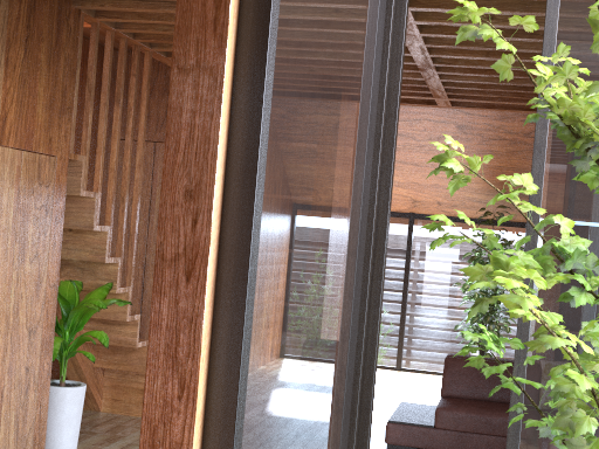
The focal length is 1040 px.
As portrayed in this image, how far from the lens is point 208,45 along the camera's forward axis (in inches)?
71.9

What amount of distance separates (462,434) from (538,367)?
2601mm

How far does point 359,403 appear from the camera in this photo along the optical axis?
12.6 feet

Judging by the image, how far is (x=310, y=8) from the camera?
8.31ft

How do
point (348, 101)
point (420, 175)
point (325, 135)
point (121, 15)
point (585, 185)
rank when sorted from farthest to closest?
point (420, 175), point (121, 15), point (585, 185), point (348, 101), point (325, 135)

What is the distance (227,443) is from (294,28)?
3.26 ft

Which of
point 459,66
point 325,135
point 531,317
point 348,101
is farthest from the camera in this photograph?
point 459,66

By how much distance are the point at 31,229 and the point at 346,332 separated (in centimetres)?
190

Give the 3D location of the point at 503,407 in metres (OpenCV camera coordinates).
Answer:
(1.26, 1.13, 6.40)

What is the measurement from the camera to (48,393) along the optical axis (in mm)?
5133

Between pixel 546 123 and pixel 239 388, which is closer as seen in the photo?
pixel 239 388

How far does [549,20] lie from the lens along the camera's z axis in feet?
12.3

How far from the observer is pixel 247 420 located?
2.25m

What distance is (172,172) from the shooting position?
6.02 feet

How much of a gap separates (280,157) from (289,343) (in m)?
0.53

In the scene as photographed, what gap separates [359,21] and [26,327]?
2417 millimetres

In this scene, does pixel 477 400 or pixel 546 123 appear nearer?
pixel 546 123

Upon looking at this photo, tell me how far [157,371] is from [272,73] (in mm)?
578

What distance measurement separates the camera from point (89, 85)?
5.45m

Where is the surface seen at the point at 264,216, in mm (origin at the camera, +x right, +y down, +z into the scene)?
(-75, -16, 2251)

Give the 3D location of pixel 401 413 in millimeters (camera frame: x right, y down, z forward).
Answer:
(658, 1215, 6643)

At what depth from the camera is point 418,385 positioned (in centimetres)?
928

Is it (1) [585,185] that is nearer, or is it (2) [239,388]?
(2) [239,388]
